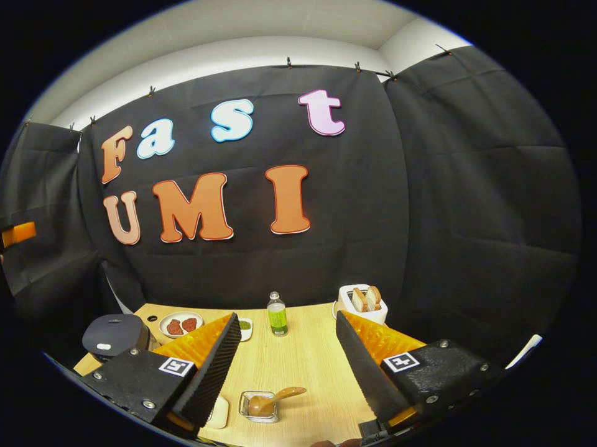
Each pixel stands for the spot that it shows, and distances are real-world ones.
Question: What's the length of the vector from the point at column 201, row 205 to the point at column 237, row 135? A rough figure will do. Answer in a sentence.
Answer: The estimated distance from the point at column 237, row 135 to the point at column 201, row 205 is 374 mm.

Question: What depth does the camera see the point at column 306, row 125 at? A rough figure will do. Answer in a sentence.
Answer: Measured from the camera, the point at column 306, row 125 is 767 mm away.

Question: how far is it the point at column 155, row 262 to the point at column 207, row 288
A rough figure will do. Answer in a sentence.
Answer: The Euclidean distance from the point at column 155, row 262 to the point at column 207, row 288 measures 317 mm.

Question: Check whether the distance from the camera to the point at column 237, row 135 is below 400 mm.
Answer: No.

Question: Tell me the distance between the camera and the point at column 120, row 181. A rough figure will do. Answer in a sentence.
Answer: Seen from the camera, the point at column 120, row 181 lies at a depth of 704 mm.

